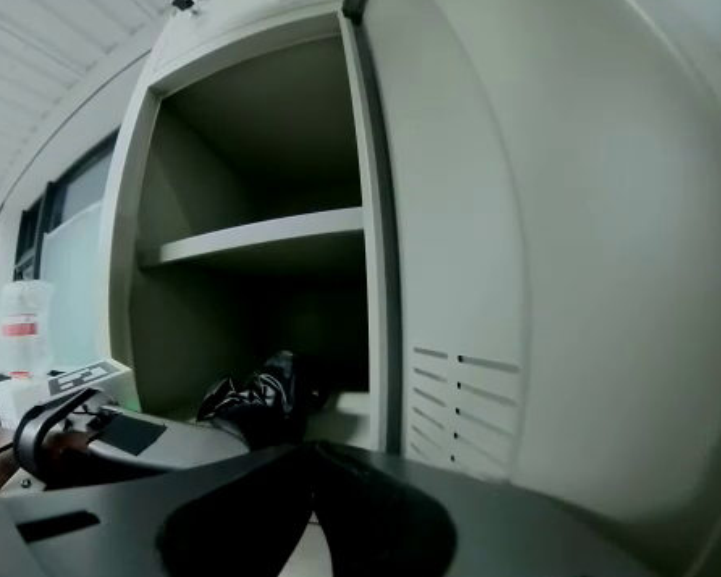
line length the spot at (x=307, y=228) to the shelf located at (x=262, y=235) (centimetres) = 4
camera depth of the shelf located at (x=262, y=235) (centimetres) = 21
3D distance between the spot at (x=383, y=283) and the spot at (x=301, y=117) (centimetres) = 32
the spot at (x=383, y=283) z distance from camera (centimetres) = 14
